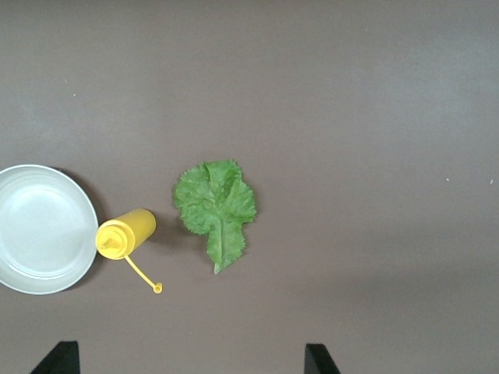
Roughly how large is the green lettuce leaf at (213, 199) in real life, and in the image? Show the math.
Real size: about 14.6 cm
Opposite edges: (196, 166), (242, 252)
Size in the image = sqrt((242 - 196)^2 + (252 - 166)^2) = 98 px
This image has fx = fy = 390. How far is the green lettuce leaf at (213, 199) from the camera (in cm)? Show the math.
Distance from the camera = focal length * real size / size in the image = 390 * 14.6 / 98 = 58.1 cm
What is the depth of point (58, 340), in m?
0.624
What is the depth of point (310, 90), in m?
0.559
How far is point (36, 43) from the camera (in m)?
0.561
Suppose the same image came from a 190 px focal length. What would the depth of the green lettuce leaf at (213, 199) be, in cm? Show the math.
Distance from the camera = focal length * real size / size in the image = 190 * 14.6 / 98 = 28.3 cm
